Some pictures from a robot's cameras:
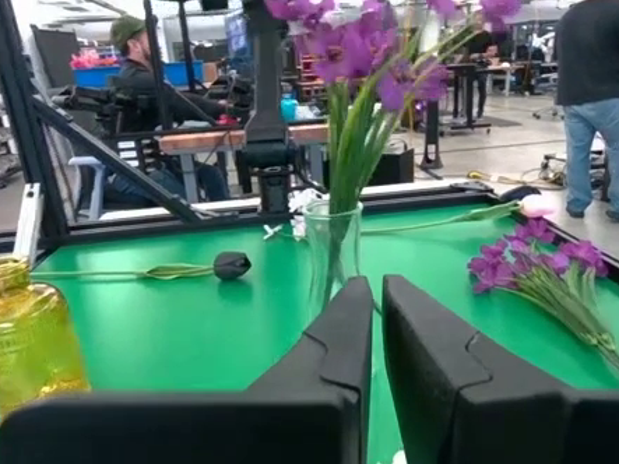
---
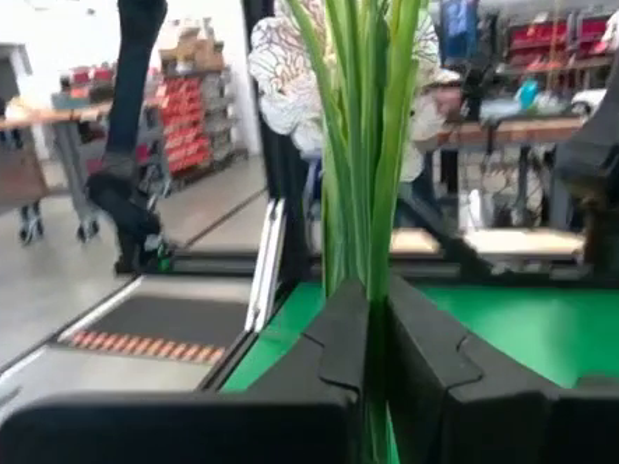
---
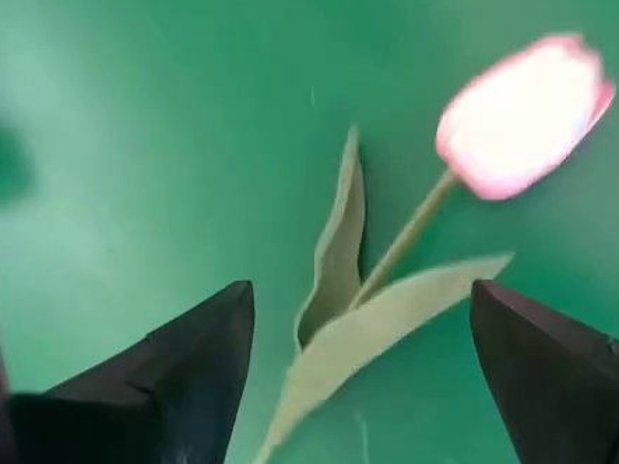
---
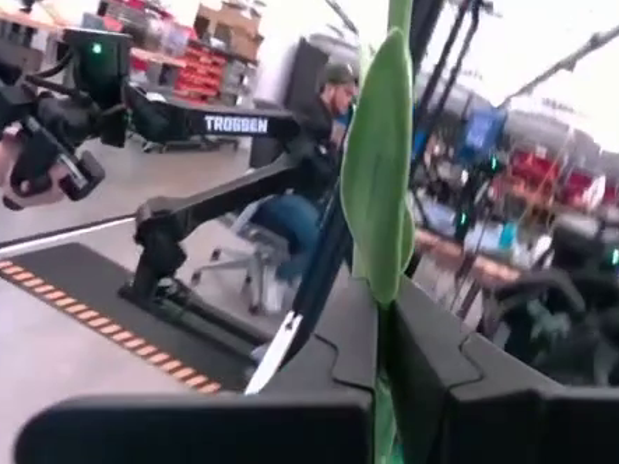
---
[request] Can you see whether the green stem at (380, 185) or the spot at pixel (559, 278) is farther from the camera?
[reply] spot at pixel (559, 278)
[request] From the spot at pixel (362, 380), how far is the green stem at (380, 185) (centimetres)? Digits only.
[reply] 4.8
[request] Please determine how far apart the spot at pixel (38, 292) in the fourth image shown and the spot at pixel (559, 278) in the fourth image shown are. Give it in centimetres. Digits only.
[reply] 210.4
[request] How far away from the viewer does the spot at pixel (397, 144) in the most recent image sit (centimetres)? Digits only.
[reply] 9.4
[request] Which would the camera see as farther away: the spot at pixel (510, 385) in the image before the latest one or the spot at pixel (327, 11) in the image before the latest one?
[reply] spot at pixel (327, 11) in the image before the latest one
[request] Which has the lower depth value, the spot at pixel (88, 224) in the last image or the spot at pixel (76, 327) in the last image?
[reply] spot at pixel (76, 327) in the last image
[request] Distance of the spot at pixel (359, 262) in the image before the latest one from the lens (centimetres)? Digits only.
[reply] 17.0
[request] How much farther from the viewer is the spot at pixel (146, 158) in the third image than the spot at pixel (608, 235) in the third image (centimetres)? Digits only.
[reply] 7.4
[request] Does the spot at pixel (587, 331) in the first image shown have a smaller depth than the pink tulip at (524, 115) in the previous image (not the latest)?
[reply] no
